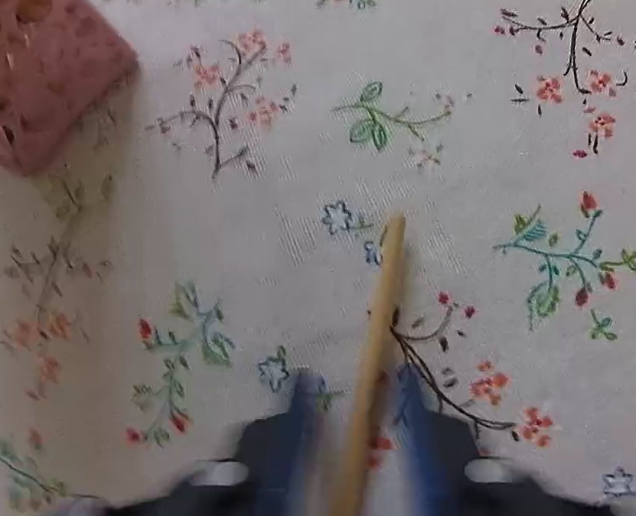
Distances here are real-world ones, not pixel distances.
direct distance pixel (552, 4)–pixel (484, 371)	5 inches
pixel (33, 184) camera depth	6 inches
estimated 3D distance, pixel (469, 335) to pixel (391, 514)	2 inches
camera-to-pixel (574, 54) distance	5 inches
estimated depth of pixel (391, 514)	5 inches
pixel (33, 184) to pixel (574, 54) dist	8 inches
